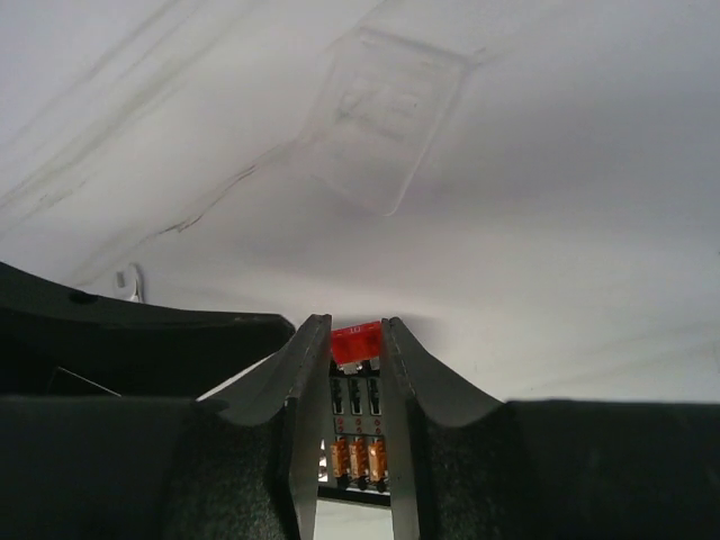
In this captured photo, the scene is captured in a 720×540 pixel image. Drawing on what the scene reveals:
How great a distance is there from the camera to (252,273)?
0.325 metres

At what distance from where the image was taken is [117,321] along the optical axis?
0.160m

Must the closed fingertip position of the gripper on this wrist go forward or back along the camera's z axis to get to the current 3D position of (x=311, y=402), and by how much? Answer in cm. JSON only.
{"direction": "back", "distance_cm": 7.1}

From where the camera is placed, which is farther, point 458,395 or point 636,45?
point 636,45

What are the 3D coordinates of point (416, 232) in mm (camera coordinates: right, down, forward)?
(32, -24, 266)

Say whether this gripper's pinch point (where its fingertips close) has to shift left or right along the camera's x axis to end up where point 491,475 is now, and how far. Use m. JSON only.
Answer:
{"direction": "right", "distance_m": 0.017}

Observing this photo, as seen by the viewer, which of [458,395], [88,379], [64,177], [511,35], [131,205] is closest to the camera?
[458,395]

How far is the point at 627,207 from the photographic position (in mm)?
216

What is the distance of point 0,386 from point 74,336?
0.086ft

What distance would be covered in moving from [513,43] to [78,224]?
1.375 ft

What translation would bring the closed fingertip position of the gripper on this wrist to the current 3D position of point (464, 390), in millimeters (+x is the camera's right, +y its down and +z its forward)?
(25, 4, -65)

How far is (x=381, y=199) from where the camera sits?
27.7cm

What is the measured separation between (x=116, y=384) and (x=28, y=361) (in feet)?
0.098

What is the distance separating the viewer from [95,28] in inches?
16.49

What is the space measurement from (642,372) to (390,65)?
0.730 feet

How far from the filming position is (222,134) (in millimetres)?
342

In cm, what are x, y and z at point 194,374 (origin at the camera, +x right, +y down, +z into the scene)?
(-6.8, 4.1, 17.7)

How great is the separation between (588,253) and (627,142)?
2.26 inches

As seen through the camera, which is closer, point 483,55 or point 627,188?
point 627,188

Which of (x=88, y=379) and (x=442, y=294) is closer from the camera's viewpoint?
(x=88, y=379)

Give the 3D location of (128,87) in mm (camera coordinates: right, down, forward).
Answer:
(-212, -168, 396)

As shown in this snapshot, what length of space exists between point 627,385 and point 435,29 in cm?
22.3

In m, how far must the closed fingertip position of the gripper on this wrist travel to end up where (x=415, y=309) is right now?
0.123

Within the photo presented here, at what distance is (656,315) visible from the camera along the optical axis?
0.211 metres

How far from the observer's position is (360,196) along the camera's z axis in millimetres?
284

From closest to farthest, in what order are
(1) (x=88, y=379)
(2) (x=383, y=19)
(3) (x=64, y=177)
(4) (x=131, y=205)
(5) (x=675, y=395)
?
(1) (x=88, y=379), (5) (x=675, y=395), (2) (x=383, y=19), (4) (x=131, y=205), (3) (x=64, y=177)

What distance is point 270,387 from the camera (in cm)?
8.4
